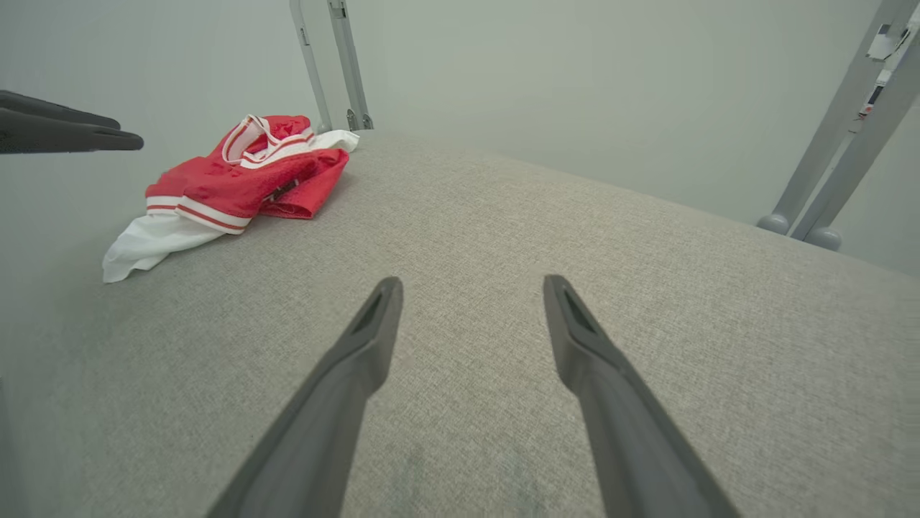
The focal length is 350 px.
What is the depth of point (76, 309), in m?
0.28
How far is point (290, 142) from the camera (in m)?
0.34
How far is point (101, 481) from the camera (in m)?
0.18
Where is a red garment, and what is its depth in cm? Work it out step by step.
Position in the image: (267, 173)
Endpoints: (146, 195), (346, 152)
Apparent size = √((346 - 146)² + (195 - 152)²) = 205 px
True size ≈ 19.4 cm
Distance = focal length × true size / apparent size = 350 × 19.4 / 205 = 33.1 cm
